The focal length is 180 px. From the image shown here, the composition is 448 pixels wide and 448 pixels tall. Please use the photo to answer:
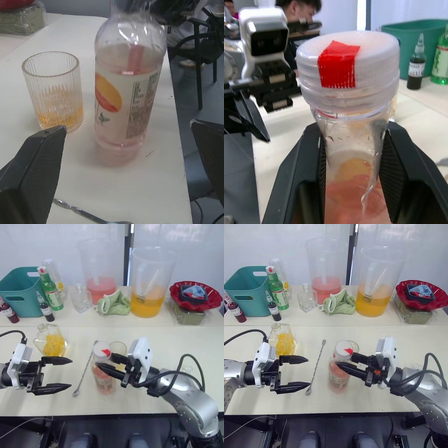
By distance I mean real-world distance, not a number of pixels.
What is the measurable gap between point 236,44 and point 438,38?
0.496m

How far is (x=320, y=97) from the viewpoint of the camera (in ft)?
0.205

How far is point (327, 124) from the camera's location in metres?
0.070

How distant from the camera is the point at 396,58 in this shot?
0.208 ft

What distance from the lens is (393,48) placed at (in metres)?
0.062

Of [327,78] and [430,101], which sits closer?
[327,78]

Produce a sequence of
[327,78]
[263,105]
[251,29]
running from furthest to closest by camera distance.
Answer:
[263,105] → [251,29] → [327,78]

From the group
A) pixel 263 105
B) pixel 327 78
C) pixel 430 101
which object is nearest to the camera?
pixel 327 78

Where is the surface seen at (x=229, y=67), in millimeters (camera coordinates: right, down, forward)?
(-153, -64, 257)

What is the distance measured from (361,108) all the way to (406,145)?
2.3 cm

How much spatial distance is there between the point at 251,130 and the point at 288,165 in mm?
116

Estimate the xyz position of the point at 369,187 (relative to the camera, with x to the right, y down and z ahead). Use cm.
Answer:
(1.6, 3.6, 8.7)

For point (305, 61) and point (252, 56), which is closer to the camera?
point (305, 61)

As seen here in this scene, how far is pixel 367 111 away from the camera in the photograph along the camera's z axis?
6.4 cm

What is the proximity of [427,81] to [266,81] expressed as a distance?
0.509m

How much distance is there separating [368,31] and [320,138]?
0.164ft

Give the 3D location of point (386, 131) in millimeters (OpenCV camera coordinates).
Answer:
(21, 8, 76)

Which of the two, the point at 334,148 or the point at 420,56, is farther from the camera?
the point at 420,56

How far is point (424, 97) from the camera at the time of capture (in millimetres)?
479

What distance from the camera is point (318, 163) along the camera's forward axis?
0.202 feet

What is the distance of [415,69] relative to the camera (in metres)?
0.481

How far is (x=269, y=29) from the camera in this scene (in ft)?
0.571
